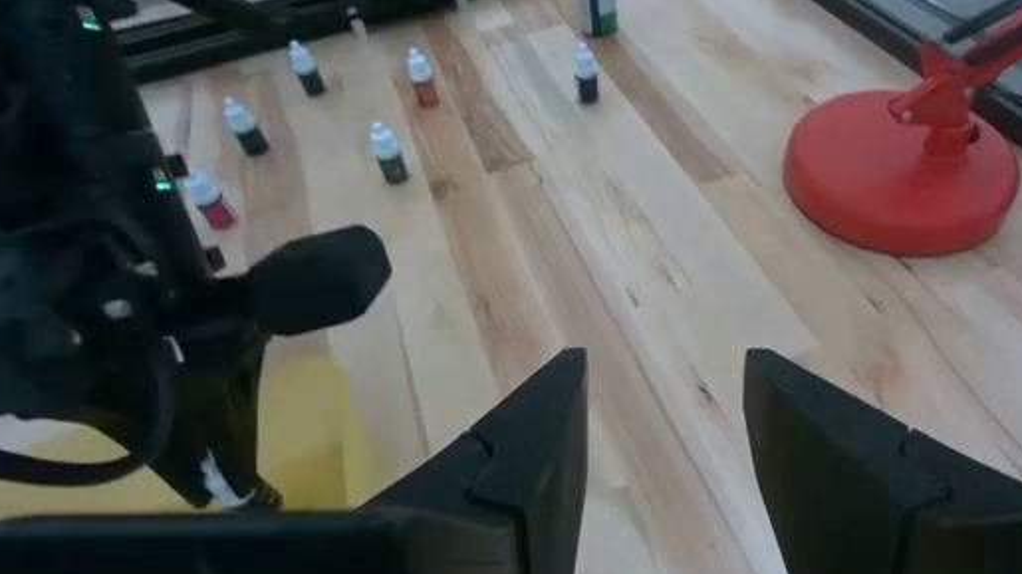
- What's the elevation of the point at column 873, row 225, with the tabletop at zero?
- 1.8 centimeters
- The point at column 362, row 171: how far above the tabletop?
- 0.0 centimeters
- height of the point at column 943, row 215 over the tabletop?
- 2.3 centimeters
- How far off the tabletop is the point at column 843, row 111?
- 2.6 centimeters
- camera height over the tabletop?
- 31.0 centimeters
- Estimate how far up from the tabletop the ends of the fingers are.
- 21.6 centimeters
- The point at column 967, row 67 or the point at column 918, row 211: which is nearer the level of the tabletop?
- the point at column 918, row 211
